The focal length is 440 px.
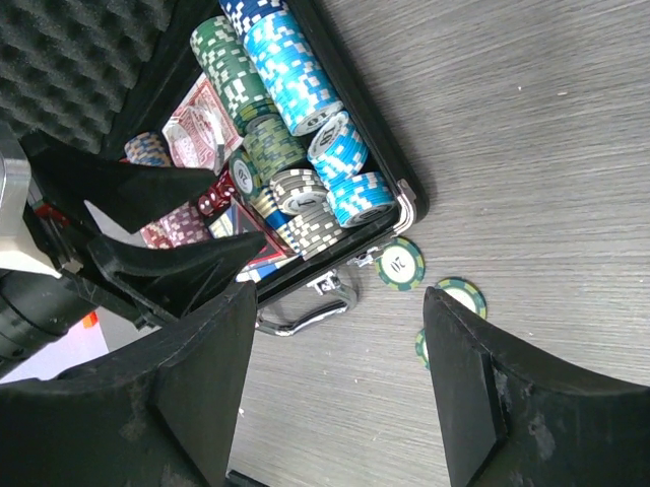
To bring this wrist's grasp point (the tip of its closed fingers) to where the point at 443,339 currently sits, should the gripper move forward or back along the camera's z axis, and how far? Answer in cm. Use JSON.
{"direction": "back", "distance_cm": 3.4}

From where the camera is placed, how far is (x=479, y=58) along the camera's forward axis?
24.0cm

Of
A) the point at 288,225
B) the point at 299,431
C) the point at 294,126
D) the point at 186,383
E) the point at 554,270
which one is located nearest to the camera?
the point at 186,383

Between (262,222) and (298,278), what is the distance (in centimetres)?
5.3

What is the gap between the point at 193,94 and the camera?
36.1cm

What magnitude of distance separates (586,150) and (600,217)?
0.036 metres

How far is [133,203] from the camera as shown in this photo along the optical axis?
31.3 cm

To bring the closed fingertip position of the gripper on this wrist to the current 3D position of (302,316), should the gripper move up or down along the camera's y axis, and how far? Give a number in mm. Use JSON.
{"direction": "down", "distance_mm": 48}

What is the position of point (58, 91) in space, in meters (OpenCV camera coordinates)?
(-0.217, -0.124, 0.365)

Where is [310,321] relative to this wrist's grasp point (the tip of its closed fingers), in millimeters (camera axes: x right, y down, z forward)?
(-16, 49, 225)

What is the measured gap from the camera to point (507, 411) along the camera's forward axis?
0.232 ft

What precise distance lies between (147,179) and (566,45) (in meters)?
0.265

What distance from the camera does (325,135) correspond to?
11.41 inches

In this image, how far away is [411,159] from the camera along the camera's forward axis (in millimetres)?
283

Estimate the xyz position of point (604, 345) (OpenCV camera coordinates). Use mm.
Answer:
(159, 58, 240)

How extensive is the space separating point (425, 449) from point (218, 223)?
25.5 cm

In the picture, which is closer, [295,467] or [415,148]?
[415,148]

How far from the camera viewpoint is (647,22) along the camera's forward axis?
0.190 meters

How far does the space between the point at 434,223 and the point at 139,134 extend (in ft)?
0.923

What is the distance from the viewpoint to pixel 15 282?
24.2cm

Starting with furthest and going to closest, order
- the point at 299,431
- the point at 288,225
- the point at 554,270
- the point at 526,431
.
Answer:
1. the point at 299,431
2. the point at 288,225
3. the point at 554,270
4. the point at 526,431

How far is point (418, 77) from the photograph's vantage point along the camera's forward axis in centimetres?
26.5

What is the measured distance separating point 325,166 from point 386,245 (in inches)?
2.84

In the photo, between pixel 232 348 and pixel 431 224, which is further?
pixel 431 224

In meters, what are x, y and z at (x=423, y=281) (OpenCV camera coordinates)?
(0.069, 0.027, 0.304)

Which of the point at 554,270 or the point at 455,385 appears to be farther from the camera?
the point at 554,270

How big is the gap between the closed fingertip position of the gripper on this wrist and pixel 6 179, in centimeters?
14.7
